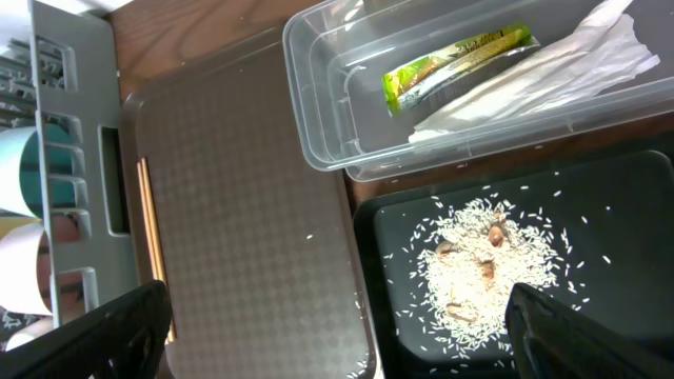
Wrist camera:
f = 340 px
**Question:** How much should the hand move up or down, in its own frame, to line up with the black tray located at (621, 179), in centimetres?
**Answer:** 4 cm down

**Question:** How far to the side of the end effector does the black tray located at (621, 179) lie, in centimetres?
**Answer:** 23 cm right

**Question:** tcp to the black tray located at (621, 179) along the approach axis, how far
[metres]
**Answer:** 0.18 m

